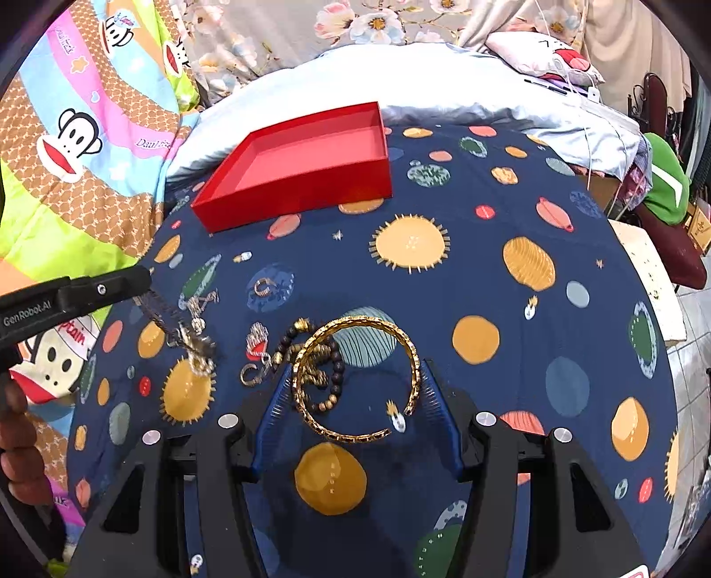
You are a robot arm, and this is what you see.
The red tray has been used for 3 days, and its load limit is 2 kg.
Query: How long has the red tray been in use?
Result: 3 days
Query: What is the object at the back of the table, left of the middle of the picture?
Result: It is a red open tray with raised sides.
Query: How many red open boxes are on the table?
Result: Just one.
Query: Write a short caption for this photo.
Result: Robot gripper sorting jewellery on a patterned cloth
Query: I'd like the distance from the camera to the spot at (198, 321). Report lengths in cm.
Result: Close to 23.7 centimeters.
